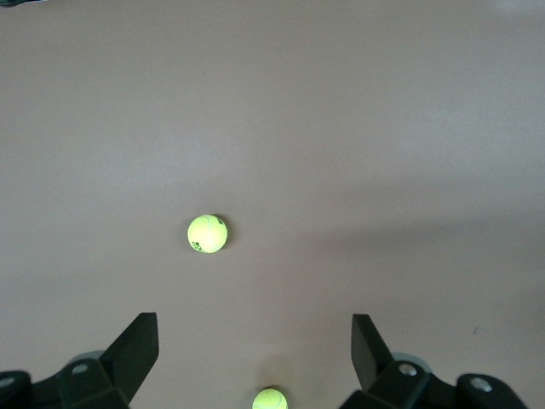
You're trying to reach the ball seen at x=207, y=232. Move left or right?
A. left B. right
A

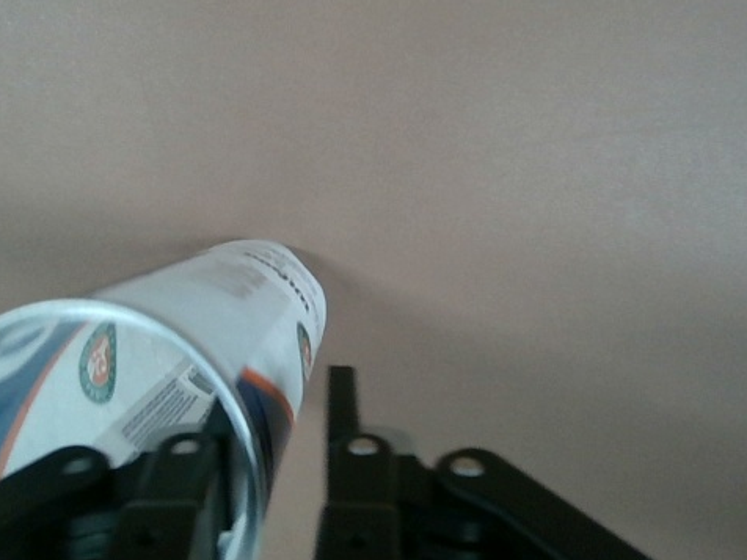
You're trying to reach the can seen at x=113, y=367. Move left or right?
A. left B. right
A

